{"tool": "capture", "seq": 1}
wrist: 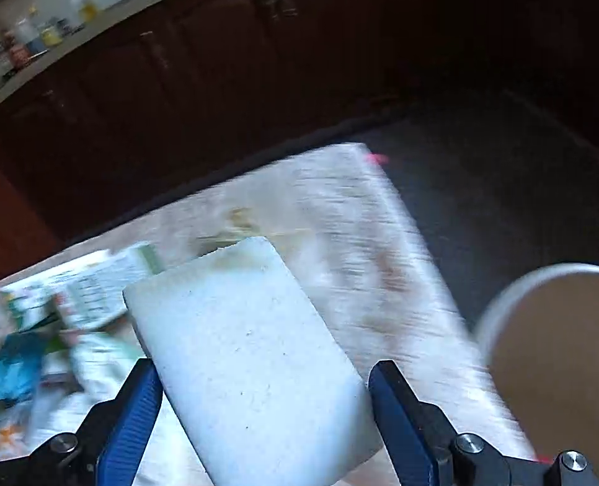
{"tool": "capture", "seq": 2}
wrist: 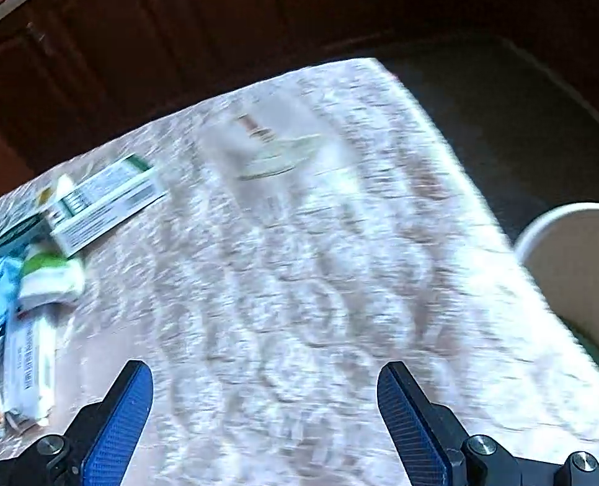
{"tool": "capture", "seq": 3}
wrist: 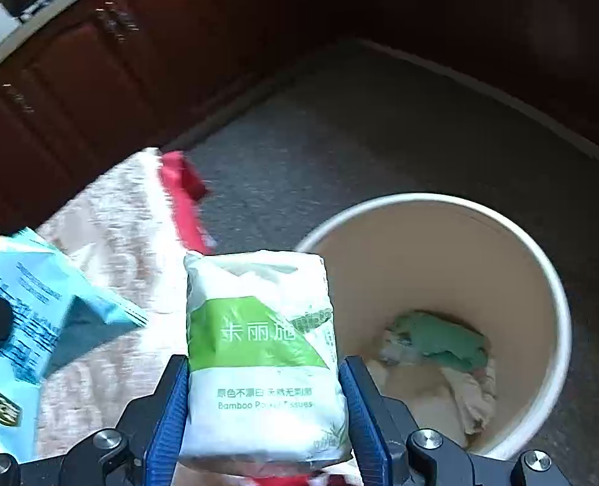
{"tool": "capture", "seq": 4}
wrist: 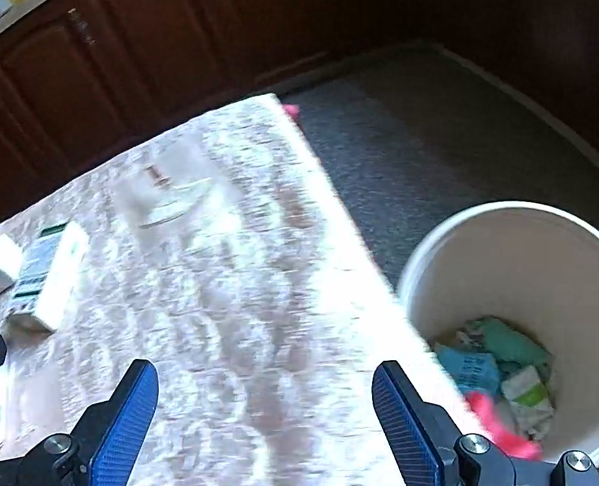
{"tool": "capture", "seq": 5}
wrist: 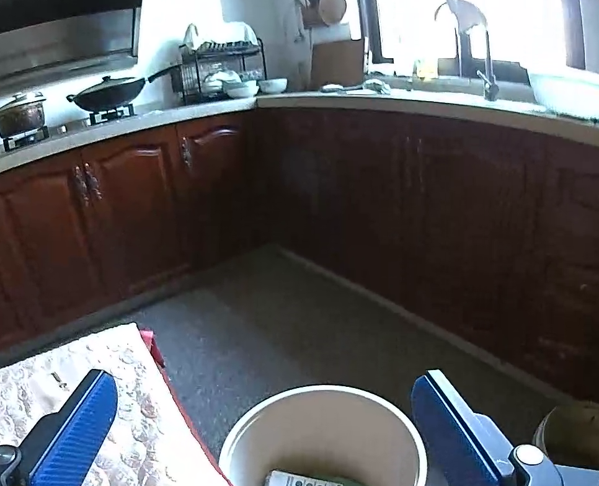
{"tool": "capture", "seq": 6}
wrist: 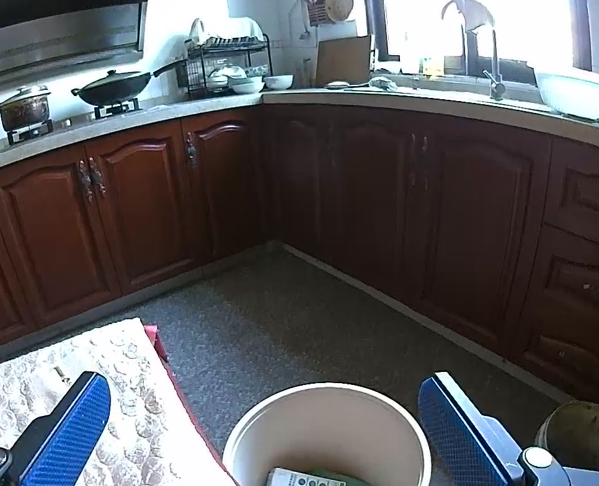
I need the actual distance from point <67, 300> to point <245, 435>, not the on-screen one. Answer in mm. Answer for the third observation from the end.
218 mm
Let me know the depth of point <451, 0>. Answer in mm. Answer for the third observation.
895 mm
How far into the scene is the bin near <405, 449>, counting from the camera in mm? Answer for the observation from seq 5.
463 mm
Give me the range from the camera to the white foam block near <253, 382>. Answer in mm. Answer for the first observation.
105 mm
